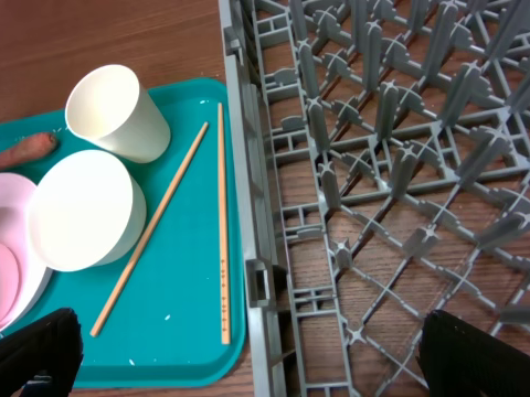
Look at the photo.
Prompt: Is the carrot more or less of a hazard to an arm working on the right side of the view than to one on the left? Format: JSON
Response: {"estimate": "less"}

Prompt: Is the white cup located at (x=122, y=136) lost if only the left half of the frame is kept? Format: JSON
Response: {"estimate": "no"}

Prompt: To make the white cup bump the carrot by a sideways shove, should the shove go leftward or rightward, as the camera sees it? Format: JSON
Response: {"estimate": "leftward"}

